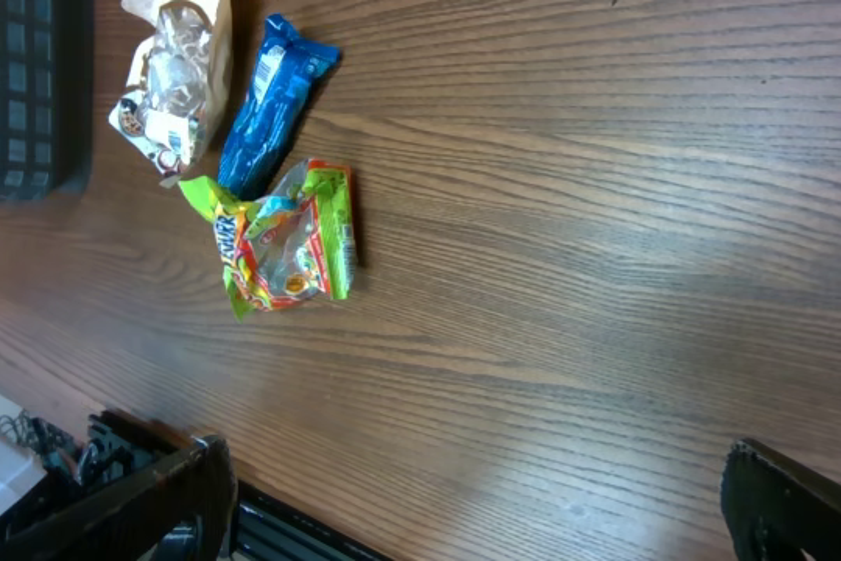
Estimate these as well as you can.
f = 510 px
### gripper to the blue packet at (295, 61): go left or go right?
left

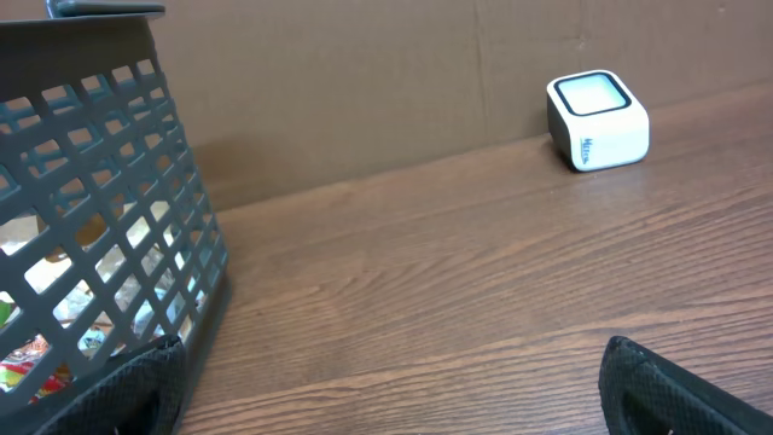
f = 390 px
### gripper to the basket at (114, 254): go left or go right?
left

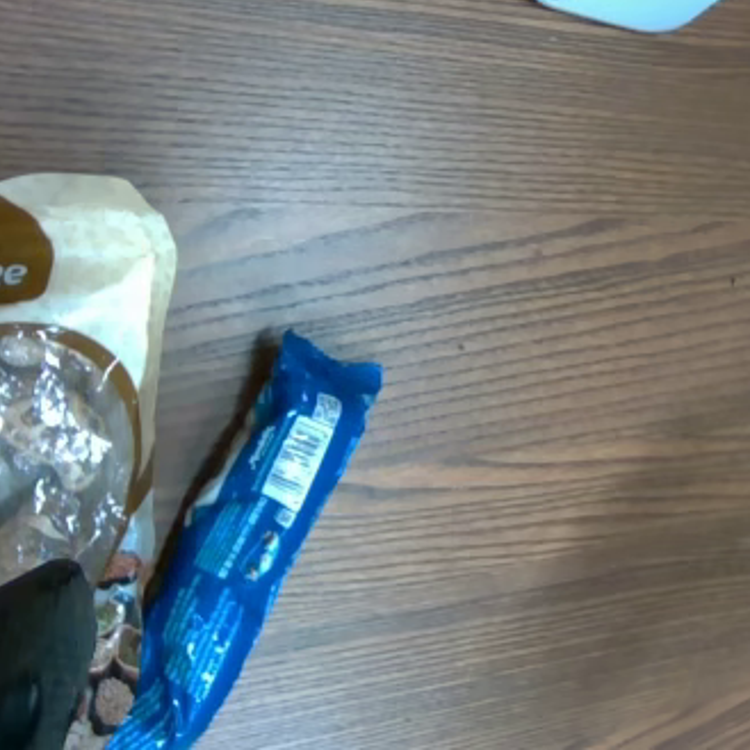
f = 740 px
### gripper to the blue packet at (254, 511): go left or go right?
left

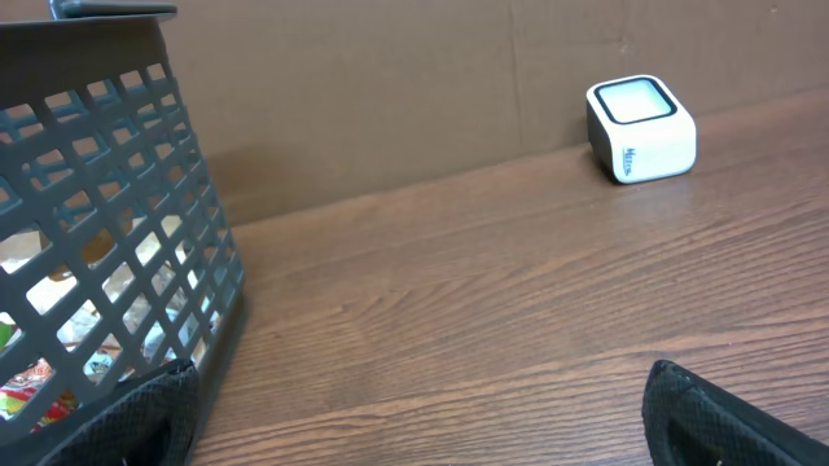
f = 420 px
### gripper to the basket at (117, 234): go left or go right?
left

